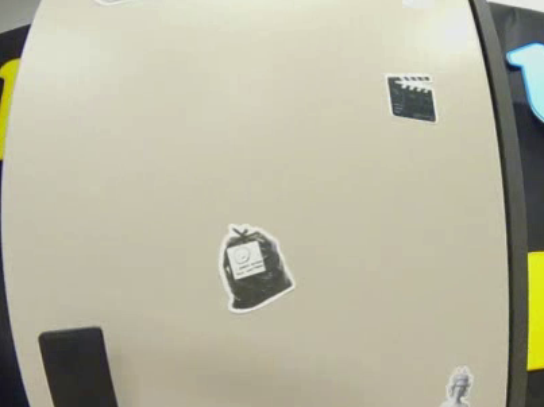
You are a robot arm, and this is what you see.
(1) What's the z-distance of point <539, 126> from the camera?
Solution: 81.7 cm
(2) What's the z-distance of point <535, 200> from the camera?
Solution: 79.9 cm
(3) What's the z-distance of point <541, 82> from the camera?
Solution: 82.2 cm
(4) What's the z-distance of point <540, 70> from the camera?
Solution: 82.6 cm
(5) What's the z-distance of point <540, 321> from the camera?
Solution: 76.2 cm
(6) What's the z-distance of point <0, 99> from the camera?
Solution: 85.5 cm
